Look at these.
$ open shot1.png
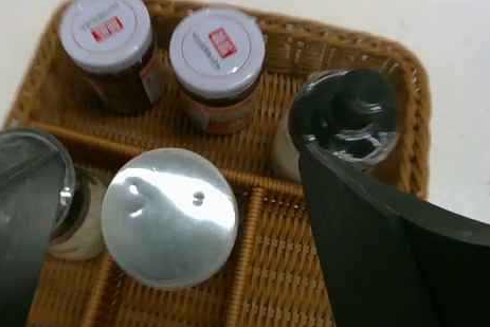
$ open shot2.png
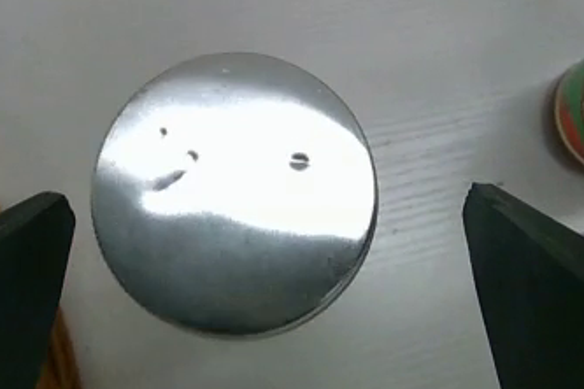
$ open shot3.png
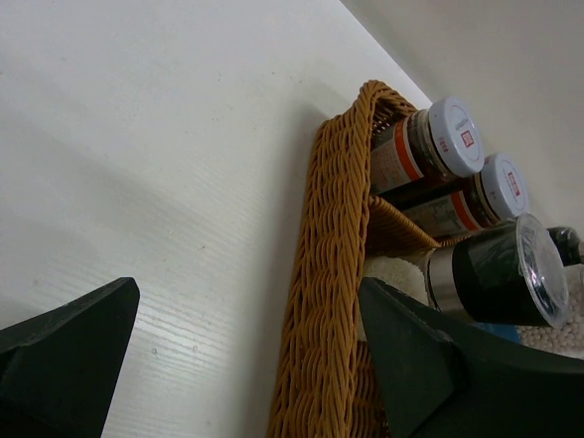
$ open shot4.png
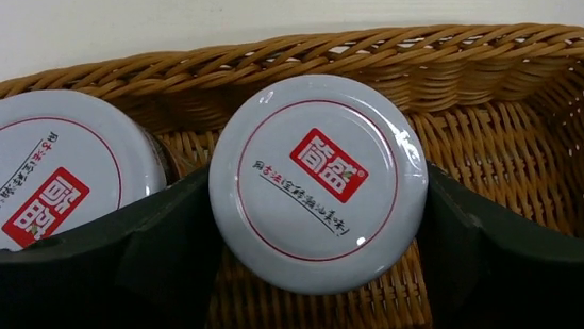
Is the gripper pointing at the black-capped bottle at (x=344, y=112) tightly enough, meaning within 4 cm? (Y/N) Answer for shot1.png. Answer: N
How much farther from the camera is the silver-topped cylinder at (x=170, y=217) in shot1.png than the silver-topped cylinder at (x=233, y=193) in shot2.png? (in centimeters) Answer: 3.5 cm
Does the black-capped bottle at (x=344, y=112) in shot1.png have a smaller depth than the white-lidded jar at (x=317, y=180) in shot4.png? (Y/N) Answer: N
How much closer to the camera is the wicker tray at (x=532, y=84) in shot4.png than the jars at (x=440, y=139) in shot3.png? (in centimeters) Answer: 6.5 cm
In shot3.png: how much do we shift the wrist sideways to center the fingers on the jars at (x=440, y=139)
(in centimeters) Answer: right by 13.3 cm
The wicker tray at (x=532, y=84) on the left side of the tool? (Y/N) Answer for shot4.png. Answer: N
